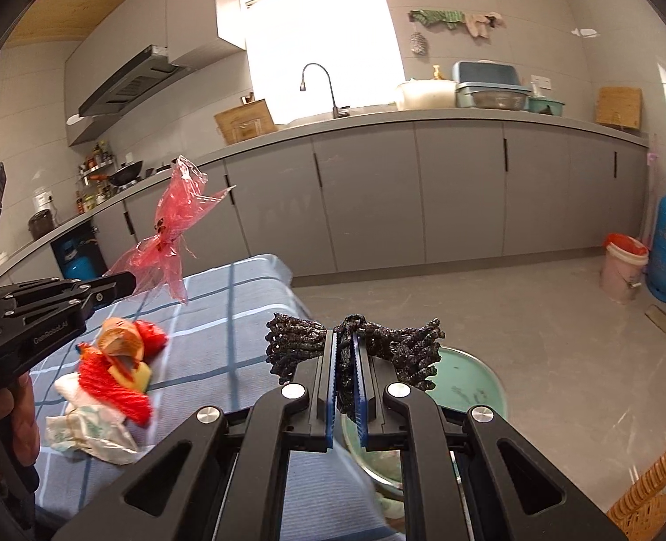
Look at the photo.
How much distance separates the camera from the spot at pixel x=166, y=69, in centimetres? 121.8
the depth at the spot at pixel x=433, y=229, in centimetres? 115.4
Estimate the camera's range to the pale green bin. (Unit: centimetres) 35.4
